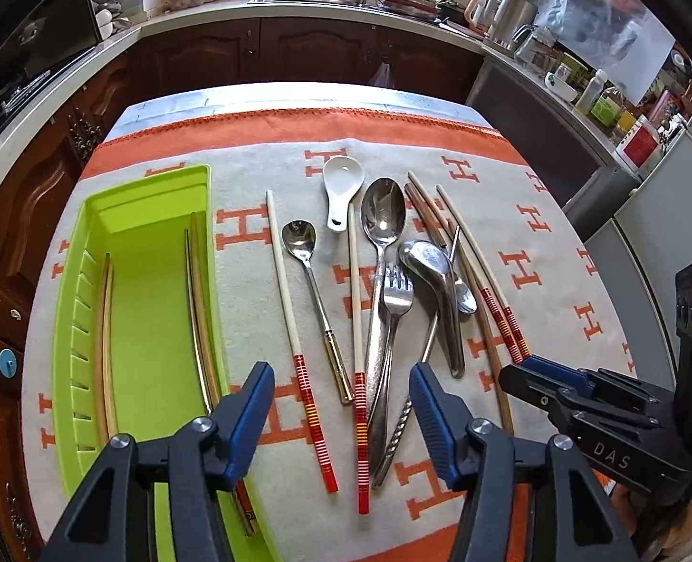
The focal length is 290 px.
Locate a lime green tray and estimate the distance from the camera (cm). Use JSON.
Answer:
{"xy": [149, 268], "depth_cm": 19.0}

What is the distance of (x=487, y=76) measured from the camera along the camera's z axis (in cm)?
72.3

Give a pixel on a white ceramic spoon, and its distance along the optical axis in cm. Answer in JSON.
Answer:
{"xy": [342, 185], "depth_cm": 26.7}

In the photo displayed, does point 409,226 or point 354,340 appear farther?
point 409,226

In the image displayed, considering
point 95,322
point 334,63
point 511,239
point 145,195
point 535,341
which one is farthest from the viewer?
point 334,63

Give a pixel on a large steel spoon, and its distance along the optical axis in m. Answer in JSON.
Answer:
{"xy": [382, 221], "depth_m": 0.238}

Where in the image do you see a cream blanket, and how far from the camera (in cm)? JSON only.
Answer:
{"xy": [520, 240], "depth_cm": 29.0}

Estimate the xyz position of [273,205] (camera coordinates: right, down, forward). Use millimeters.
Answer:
(-62, -64, 238)

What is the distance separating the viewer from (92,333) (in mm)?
148

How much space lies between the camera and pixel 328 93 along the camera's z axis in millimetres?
390

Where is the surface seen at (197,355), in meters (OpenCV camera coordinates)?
(-0.094, 0.046, 0.164)

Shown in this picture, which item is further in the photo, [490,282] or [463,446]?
[490,282]

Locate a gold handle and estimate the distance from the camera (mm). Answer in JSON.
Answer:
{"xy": [338, 367], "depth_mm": 179}

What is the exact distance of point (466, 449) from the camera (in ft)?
0.21

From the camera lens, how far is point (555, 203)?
364 mm

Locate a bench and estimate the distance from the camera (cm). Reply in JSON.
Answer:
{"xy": [292, 97], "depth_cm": 36.6}

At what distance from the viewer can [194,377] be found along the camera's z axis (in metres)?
0.16

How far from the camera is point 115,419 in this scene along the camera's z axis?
13.0cm

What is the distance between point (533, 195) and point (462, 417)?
1.325ft

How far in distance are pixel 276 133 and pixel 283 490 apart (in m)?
0.34

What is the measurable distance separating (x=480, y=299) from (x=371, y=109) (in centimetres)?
31.4

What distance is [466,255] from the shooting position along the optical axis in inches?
9.82

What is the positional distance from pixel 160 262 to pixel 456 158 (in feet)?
1.18
